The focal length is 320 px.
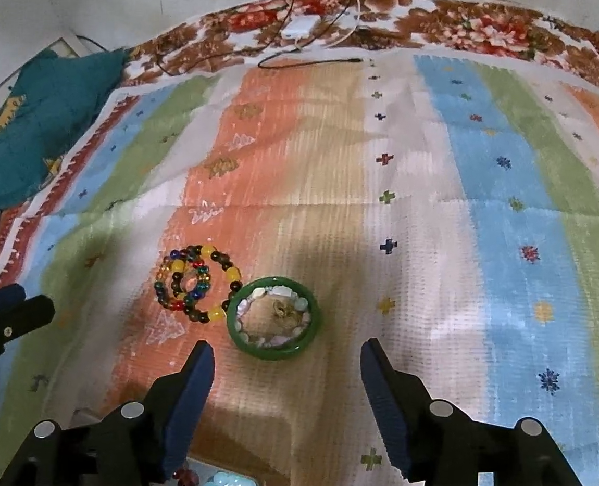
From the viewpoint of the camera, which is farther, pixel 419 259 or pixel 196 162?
pixel 196 162

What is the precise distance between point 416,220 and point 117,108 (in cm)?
71.7

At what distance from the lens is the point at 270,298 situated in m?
0.263

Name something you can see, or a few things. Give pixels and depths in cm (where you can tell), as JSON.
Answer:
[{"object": "green bangle", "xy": [274, 319]}, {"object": "pale stone bracelet", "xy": [256, 295]}, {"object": "striped cloth", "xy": [491, 254], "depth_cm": 24.5}, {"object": "white charger", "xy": [300, 27], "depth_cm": 66.7}, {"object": "teal cloth", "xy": [43, 123], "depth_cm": 53.0}]

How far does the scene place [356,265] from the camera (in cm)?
26.8

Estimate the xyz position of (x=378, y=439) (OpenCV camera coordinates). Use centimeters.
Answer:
(5.3, 12.8, 17.6)

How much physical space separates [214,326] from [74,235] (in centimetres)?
27.8

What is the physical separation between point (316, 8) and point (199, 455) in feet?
3.162

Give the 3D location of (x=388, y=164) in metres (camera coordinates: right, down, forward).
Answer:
(0.096, -0.086, 0.333)

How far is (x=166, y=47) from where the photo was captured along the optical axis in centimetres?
76.1

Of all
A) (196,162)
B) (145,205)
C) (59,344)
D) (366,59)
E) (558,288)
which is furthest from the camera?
(366,59)

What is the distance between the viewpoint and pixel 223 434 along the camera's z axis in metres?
0.198

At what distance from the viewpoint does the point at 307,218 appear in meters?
0.309

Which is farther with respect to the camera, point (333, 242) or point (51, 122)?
point (51, 122)

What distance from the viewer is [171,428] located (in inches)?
2.72

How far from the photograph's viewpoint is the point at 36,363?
9.71 inches

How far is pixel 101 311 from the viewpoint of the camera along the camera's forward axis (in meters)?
0.281

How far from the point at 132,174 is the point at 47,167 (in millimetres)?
275
